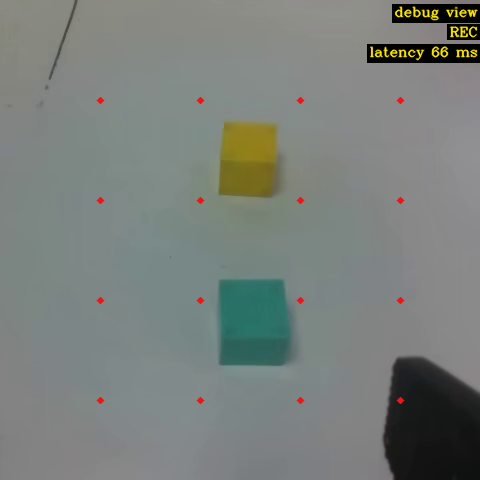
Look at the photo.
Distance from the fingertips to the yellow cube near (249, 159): 0.34 m.
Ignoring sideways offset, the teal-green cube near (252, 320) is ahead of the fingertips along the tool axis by 0.22 m.
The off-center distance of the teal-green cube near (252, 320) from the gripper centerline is 0.05 m to the right.
